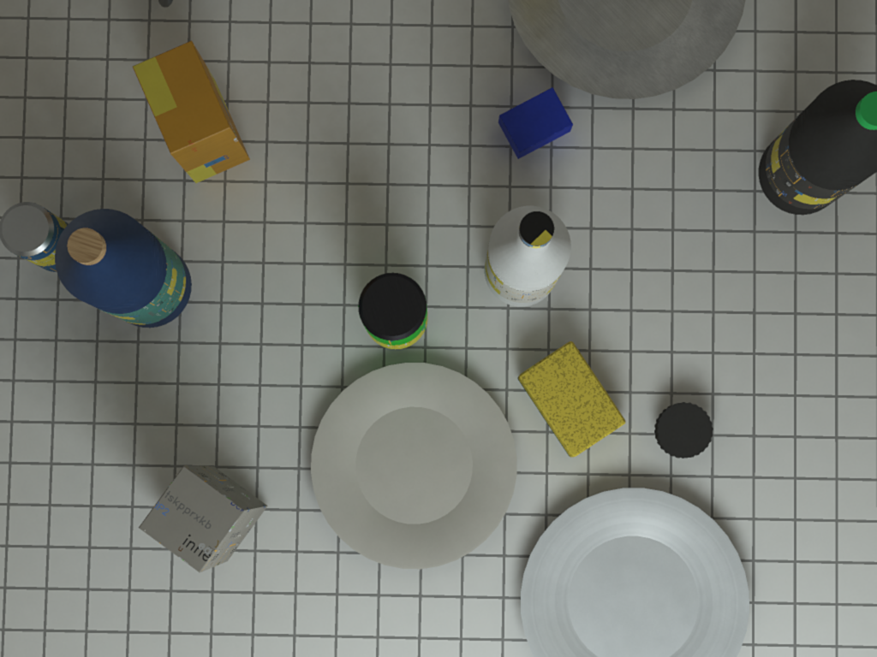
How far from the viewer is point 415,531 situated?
5.594ft

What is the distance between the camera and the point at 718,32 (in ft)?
5.712

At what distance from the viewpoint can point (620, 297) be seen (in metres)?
1.732

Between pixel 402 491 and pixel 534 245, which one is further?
pixel 402 491

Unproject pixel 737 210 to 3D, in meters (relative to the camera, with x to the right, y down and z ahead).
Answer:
(0.311, -0.123, 1.739)

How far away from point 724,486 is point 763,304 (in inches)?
7.55

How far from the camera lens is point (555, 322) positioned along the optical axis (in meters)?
1.730

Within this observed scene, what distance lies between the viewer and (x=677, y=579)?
1.703 metres

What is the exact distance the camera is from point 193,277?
5.692 ft

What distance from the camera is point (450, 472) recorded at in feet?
5.620

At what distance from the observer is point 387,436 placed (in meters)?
1.716

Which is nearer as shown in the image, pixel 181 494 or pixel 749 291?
pixel 181 494

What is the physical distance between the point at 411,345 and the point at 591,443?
0.691 feet

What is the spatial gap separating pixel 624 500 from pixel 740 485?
0.122 metres

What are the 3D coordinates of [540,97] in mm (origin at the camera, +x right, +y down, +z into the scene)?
(105, -237, 1711)

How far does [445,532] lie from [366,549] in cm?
8.2
